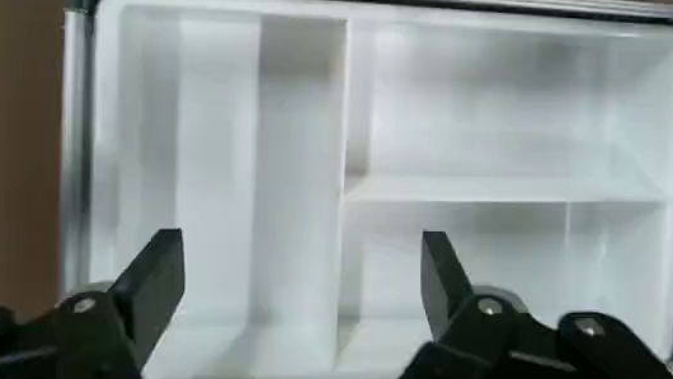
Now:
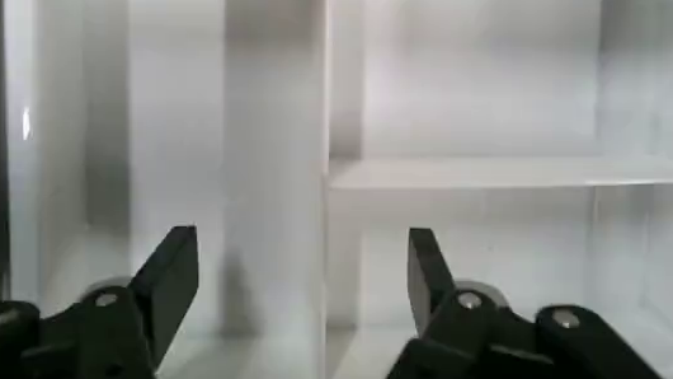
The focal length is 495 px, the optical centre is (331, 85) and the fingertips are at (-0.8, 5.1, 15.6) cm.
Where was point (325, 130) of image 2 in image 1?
[342, 151]
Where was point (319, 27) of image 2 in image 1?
[339, 67]
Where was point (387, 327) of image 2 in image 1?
[389, 319]
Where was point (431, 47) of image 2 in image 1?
[427, 81]
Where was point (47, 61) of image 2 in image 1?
[124, 92]
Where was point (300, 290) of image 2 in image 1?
[314, 286]
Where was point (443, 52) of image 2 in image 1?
[438, 86]
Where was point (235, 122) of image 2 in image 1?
[263, 139]
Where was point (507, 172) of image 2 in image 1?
[488, 185]
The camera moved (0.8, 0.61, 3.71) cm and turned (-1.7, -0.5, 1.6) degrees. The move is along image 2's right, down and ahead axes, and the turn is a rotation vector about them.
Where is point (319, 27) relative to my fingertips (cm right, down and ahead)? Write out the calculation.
Same point in image 1: (339, 67)
Lens distortion: small
With the camera's turn undone = (339, 67) rotated by (1.7, 0.5, -1.6) degrees = (343, 52)
Parallax in y = 52 - 27 = 25 px
Pixels from centre = 52 - 85 = -33 px
Depth = (focal length · move down - pixels from centre · move ahead) / parallax = (495 · 0.61 - (-33) · 3.71) / 25 = (301.95 - (-122.43)) / 25 = 424.38 / 25 = 17.0 cm
Right of the camera = (x - centre x) · depth / focal length = (319 - 331) · 17.0 / 495 = -0.4 cm
Down from the camera = (y - centre y) · depth / focal length = (27 - 85) · 17.0 / 495 = -2.0 cm
From the fingertips = (right, down, depth) - fingertips = (-0.4, -2.0, 17.0) - (-0.8, 5.1, 15.6) = (0.4, -7.1, 1.4) cm
Would the fingertips close on that exact spot? no
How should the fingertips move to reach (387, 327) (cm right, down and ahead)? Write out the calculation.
Same point in image 1: (389, 319)
Lens distortion: small
With the camera's turn undone = (389, 319) rotated by (1.7, 0.5, -1.6) degrees = (399, 300)
Parallax in y = 300 - 327 = -27 px
Pixels from centre = 300 - 85 = 215 px
Depth = (focal length · move down - pixels from centre · move ahead) / parallax = (495 · 0.61 - 215 · 3.71) / (-27) = (301.95 - 797.65) / (-27) = -495.7 / (-27) = 18.4 cm
Right of the camera = (x - centre x) · depth / focal length = (387 - 331) · 18.4 / 495 = 2.1 cm
Down from the camera = (y - centre y) · depth / focal length = (327 - 85) · 18.4 / 495 = 9.0 cm
From the fingertips = (right, down, depth) - fingertips = (2.1, 9.0, 18.4) - (-0.8, 5.1, 15.6) = (2.9, 3.9, 2.8) cm
Would the fingertips close on that exact spot? no
